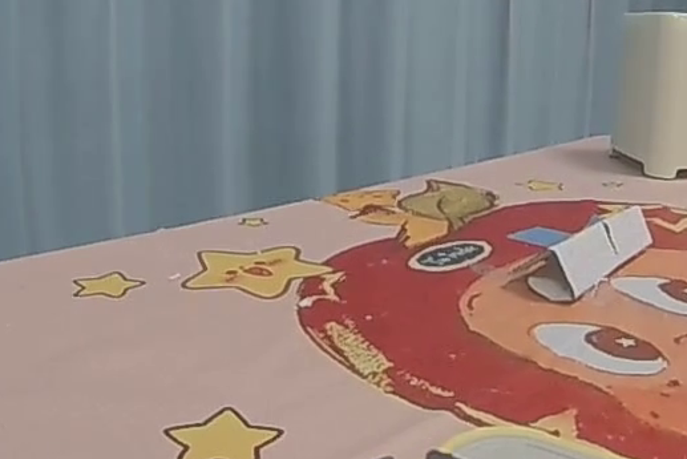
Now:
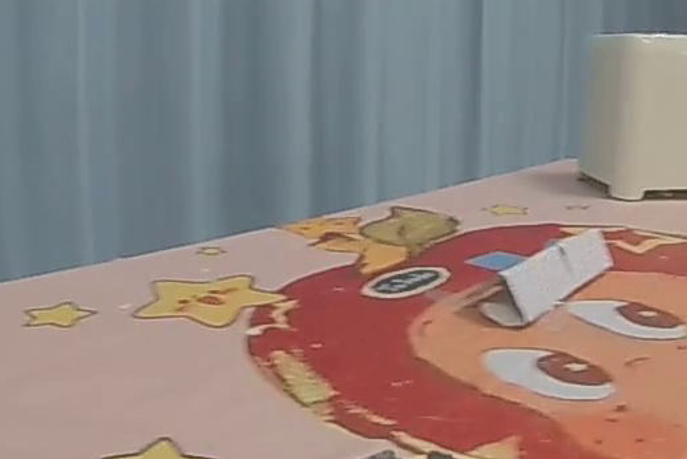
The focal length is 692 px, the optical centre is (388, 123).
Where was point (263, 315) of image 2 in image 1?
[312, 287]
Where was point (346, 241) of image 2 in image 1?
[386, 214]
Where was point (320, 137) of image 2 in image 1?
[348, 112]
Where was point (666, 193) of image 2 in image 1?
out of view
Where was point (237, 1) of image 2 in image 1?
out of view
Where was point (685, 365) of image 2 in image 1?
out of view
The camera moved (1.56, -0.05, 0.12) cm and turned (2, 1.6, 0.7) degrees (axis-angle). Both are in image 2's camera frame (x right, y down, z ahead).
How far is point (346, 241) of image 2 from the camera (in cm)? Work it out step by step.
Same point in image 1: (386, 214)
Lens distortion: small
Without the rotation = (386, 214) rotated by (-2, -1.6, -0.7) degrees = (368, 239)
Disparity in x = 368 − 346 = 22 px
Pixels from centre = 368 − 388 = -20 px
Depth = (focal length × move right − pixels from centre × move ahead) / disparity = (692 × 1.56 − (-20) × 0.12) / 22 = (1079.52 − (-2.4)) / 22 = 1081.92 / 22 = 49.2 cm
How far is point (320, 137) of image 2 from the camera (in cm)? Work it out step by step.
Same point in image 1: (348, 112)
Lens distortion: small
Without the rotation = (348, 112) rotated by (-2, -1.6, -0.7) degrees = (329, 137)
Disparity in x = 329 − 320 = 9 px, too small to triangulate
Depth ≈ 124.1 cm
